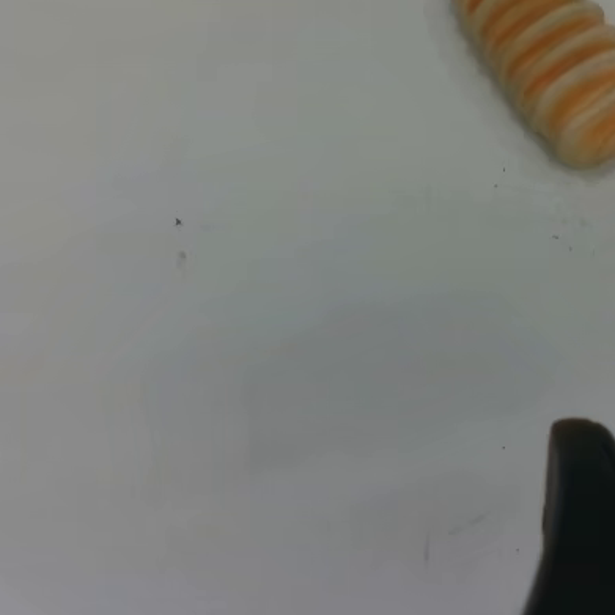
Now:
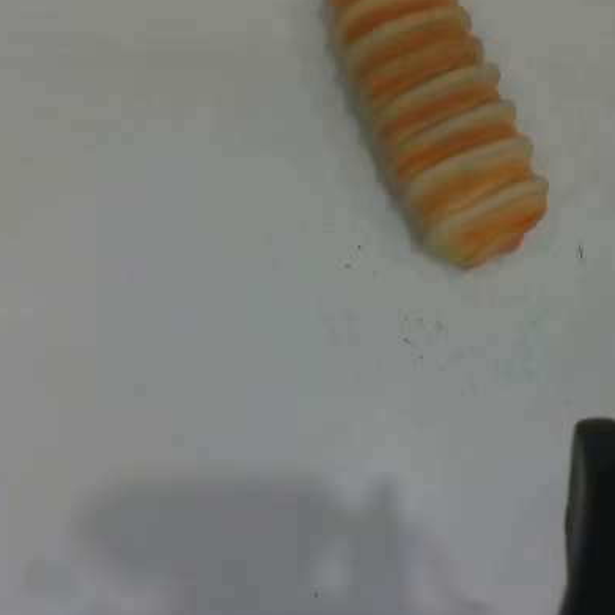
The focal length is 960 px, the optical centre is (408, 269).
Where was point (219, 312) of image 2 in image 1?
[391, 233]
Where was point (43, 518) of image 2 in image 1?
[264, 402]
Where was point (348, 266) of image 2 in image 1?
[495, 186]
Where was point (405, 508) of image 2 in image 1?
[574, 371]
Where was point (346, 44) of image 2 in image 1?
[470, 12]
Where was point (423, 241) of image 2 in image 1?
[557, 154]
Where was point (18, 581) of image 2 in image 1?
[248, 453]
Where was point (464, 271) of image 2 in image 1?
[599, 174]
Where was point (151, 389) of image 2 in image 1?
[342, 296]
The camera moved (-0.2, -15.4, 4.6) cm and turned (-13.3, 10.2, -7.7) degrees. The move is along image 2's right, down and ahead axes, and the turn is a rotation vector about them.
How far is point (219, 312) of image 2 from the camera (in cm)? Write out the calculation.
In image 1: (391, 233)
Lens distortion: small
Corrected for the turn = (391, 233) rotated by (13.3, -10.2, 7.7) degrees = (234, -13)
Shift in y = -13 − 312 = -325 px
Pixels from centre = -13 − 269 = -282 px
Depth = (focal length × move down − pixels from centre × move ahead) ÷ shift = (960 × (-15.4) − (-282) × 4.6) ÷ (-325) = (-14784 − (-1297.2)) ÷ (-325) = -13486.8 ÷ (-325) = 41.5 cm
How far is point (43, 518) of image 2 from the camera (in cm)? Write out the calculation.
In image 1: (264, 402)
Lens distortion: small
Corrected for the turn = (264, 402) rotated by (13.3, -10.2, 7.7) degrees = (81, 146)
Shift in y = 146 − 518 = -372 px
Pixels from centre = 146 − 269 = -123 px
Depth = (focal length × move down − pixels from centre × move ahead) ÷ shift = (960 × (-15.4) − (-123) × 4.6) ÷ (-372) = (-14784 − (-565.8)) ÷ (-372) = -14218.2 ÷ (-372) = 38.2 cm
